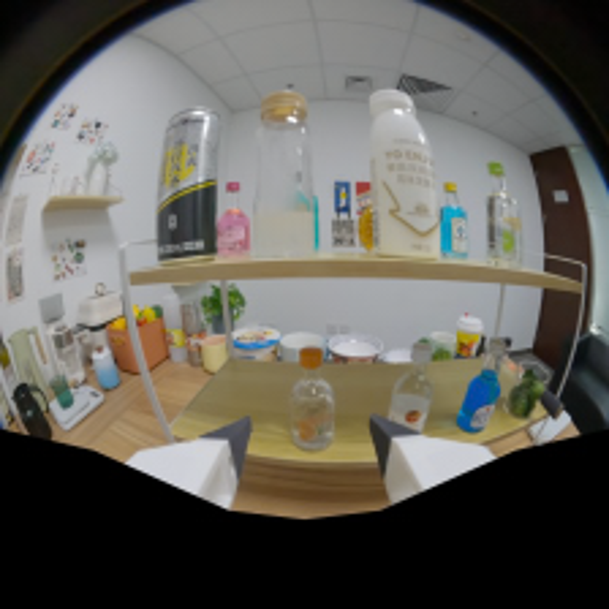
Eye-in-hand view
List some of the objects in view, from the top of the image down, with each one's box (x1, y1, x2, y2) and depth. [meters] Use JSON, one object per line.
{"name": "clear bottle with orange cap", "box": [253, 90, 315, 258], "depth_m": 0.154}
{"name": "white milk bottle", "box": [370, 90, 440, 258], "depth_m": 0.128}
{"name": "black and silver can", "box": [158, 106, 220, 264], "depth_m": 0.142}
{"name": "pink bottle", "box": [218, 182, 250, 258], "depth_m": 0.268}
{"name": "clear glass bottle", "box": [440, 182, 468, 258], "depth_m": 0.225}
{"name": "green potted plant", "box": [201, 283, 247, 334], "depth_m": 1.368}
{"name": "orange basket", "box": [106, 318, 169, 372], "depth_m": 0.618}
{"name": "white bowl", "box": [280, 332, 326, 362], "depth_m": 0.589}
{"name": "blue liquid bottle", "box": [457, 337, 506, 432], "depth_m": 0.167}
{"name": "clear glass bottle", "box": [389, 343, 432, 432], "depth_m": 0.173}
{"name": "clear glass bottle", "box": [291, 348, 334, 451], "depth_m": 0.180}

